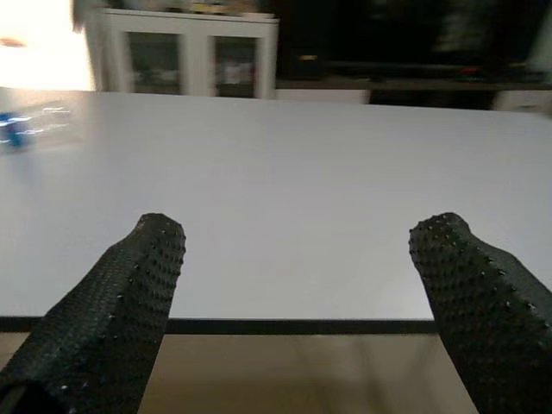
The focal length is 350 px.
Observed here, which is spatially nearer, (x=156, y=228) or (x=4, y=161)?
(x=156, y=228)

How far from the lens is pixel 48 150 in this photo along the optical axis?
17.31 inches

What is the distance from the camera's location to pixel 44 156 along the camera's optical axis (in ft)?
1.389

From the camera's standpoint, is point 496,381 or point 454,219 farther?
point 454,219

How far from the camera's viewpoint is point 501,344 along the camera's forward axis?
0.066 meters

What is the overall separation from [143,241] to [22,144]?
49.0cm

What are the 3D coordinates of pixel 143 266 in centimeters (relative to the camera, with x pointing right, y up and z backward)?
(-2.8, -1.3, -7.4)

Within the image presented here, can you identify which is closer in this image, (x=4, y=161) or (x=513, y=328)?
(x=513, y=328)

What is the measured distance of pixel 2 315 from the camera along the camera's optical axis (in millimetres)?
209

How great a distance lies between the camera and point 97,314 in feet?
0.197

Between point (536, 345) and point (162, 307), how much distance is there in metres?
0.076

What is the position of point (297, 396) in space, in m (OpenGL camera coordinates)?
(0.048, -0.451, -0.812)

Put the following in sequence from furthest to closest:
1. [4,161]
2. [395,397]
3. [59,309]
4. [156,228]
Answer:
[395,397], [4,161], [156,228], [59,309]

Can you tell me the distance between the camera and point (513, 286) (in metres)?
0.067

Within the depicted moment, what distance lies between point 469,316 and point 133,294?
71 millimetres

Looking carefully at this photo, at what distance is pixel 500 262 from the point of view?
0.073 metres

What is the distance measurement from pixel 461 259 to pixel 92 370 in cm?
7.8

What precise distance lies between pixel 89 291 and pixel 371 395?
2.990 feet

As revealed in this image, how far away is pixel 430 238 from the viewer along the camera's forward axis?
0.306 feet

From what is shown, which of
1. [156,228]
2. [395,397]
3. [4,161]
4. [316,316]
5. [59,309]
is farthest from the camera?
[395,397]

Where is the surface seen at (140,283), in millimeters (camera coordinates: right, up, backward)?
(-28, -16, -71)

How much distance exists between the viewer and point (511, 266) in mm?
73
